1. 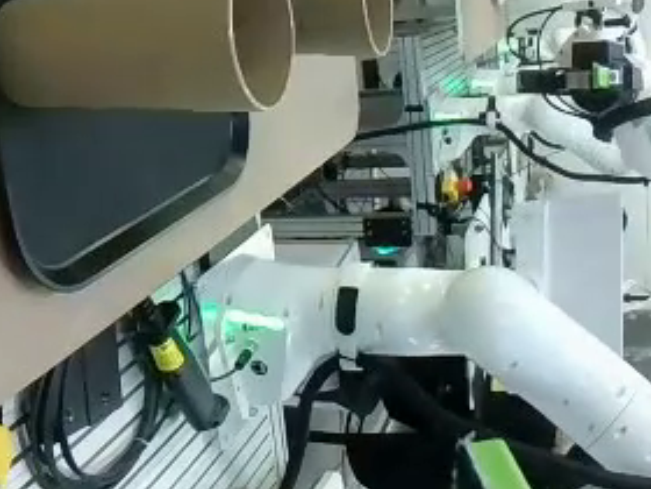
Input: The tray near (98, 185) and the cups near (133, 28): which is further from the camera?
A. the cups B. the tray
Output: B
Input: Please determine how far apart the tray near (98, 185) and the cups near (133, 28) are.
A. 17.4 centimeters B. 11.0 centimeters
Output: A
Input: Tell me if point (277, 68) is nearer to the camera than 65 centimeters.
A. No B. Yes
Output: B
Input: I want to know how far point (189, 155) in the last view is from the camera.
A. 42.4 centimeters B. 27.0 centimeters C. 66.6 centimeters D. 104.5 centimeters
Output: C
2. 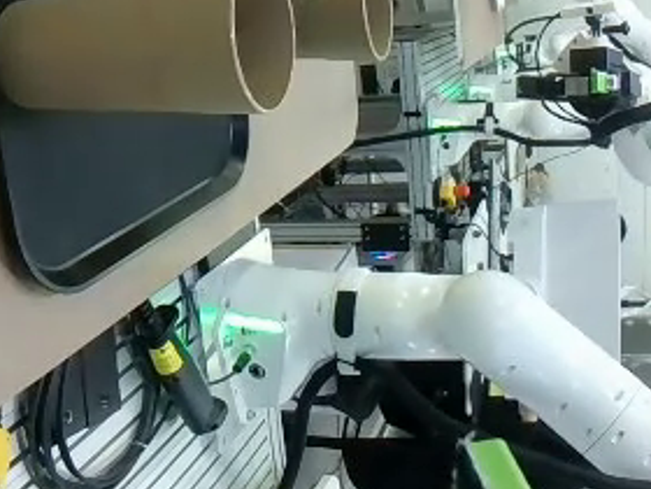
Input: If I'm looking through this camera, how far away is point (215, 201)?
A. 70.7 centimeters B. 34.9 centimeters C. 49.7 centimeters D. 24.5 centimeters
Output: A
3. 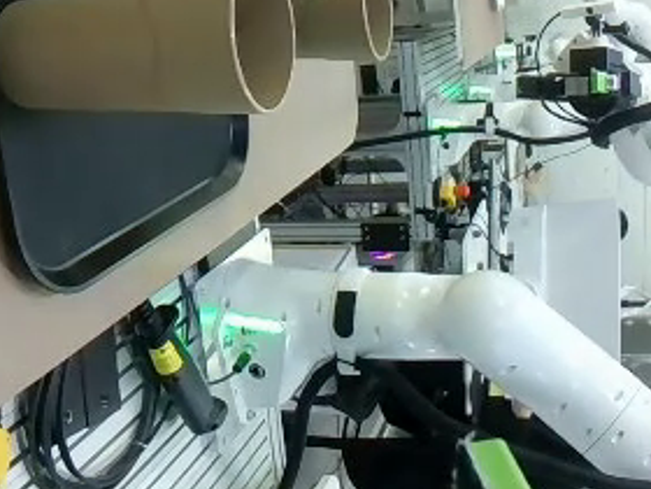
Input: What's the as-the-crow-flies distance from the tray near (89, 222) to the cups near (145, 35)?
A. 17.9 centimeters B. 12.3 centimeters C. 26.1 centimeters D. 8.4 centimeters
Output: A
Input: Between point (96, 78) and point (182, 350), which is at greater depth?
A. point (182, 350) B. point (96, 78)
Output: A
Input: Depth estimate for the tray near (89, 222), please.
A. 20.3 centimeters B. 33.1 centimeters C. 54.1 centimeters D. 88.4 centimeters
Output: C
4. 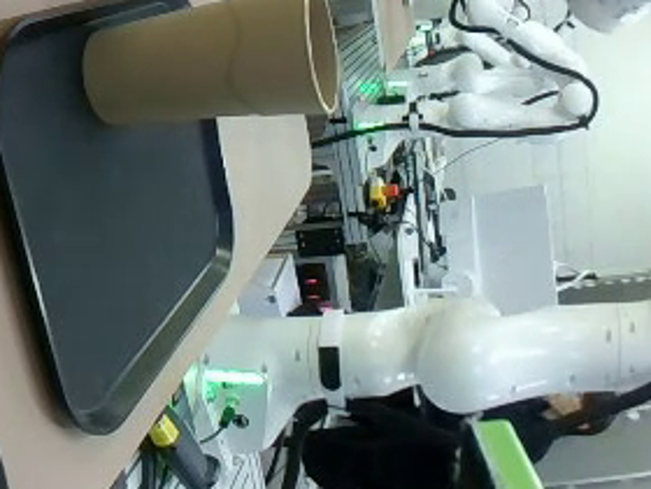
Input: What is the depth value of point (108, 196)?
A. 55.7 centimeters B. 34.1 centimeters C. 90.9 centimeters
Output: A
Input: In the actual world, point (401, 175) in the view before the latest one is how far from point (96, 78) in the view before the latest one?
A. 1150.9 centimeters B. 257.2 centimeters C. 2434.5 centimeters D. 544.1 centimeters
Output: B
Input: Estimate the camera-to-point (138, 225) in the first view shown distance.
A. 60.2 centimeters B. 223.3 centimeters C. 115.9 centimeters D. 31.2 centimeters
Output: A
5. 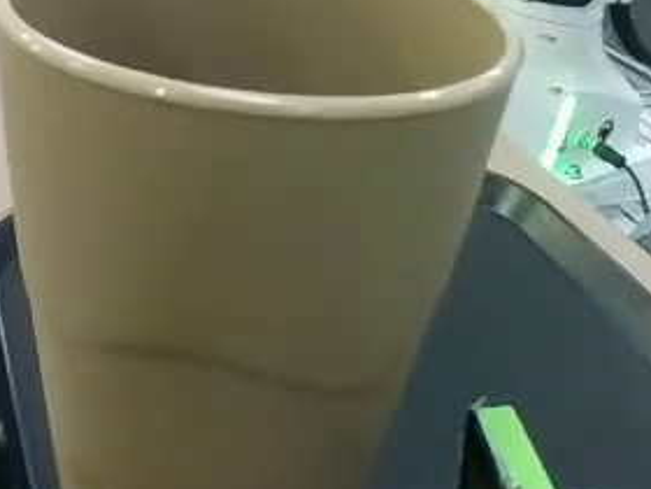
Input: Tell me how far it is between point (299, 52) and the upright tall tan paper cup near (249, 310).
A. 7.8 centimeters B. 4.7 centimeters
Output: A
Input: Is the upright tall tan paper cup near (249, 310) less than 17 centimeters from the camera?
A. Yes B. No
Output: A
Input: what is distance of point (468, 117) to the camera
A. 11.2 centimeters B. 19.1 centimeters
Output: A
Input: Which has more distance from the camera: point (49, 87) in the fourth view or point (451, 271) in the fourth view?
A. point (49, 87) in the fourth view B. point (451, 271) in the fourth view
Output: B
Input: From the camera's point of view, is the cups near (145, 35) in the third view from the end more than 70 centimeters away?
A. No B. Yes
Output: A
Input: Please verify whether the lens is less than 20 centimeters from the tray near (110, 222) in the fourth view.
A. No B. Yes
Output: A
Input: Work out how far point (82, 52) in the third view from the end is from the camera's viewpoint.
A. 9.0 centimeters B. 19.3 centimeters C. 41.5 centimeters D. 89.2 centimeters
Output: C
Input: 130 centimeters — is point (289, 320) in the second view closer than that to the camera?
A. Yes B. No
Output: A
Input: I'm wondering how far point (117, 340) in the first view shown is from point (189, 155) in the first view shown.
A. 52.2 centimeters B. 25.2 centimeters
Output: B
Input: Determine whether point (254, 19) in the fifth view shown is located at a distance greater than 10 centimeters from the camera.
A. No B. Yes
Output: B
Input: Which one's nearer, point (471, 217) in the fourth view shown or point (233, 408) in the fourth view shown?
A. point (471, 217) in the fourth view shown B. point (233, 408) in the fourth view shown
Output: B
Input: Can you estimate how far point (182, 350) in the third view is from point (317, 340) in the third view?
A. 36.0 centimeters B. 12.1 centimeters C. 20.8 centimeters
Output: C
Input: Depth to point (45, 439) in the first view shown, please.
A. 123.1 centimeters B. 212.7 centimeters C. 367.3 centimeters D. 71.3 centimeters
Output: D
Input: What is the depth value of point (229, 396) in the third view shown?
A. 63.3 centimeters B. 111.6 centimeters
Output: B
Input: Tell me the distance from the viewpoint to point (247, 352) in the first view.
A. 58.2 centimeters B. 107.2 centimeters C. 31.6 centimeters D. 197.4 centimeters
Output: B
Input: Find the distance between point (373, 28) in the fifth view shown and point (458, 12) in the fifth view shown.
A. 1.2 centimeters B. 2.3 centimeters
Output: B
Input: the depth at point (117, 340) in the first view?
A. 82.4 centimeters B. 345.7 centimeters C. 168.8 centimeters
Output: A
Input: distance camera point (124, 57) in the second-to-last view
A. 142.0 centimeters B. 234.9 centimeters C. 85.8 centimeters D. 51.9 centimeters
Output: D
